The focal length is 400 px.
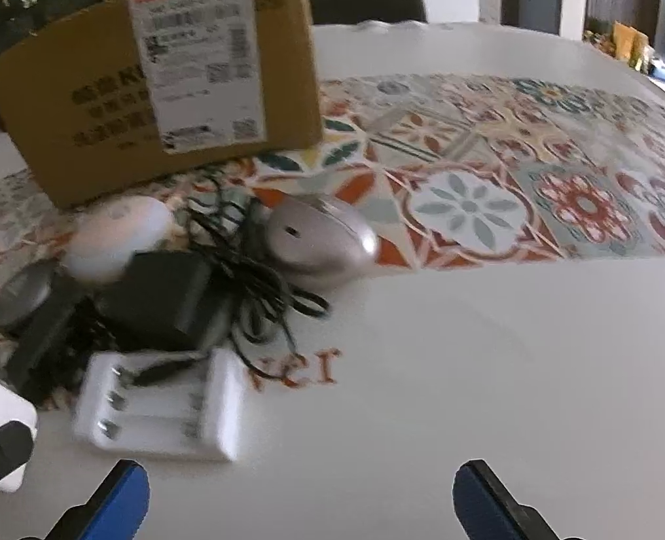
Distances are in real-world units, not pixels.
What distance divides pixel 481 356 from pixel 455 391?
22 mm

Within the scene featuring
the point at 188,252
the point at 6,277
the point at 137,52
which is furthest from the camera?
the point at 6,277

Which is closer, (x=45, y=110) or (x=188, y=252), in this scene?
(x=188, y=252)

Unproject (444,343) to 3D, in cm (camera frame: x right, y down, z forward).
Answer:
(5.1, 3.2, 17.6)

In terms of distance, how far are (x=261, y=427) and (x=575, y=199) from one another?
0.249 metres

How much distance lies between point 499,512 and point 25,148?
0.359 meters

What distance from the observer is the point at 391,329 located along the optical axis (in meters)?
0.183

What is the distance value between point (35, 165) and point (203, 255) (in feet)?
0.669

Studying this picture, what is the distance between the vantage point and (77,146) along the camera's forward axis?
10.06 inches

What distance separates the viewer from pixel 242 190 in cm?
27.1

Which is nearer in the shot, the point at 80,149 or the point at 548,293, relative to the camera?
the point at 548,293

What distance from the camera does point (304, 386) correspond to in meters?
0.167

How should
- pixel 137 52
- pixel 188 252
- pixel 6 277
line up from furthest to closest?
pixel 6 277
pixel 137 52
pixel 188 252

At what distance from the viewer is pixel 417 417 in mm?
153

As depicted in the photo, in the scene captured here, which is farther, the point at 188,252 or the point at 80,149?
the point at 80,149

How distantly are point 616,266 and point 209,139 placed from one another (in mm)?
285

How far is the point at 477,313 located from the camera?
0.186m

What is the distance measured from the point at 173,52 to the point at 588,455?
31.6 centimetres

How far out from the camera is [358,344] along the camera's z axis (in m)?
0.179

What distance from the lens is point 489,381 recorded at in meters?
0.161

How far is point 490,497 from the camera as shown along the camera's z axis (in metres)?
0.082

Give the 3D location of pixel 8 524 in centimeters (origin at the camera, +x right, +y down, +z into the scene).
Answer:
(-16.2, 11.7, 12.1)

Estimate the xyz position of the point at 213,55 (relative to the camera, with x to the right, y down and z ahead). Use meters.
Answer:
(-0.073, -0.144, 0.231)
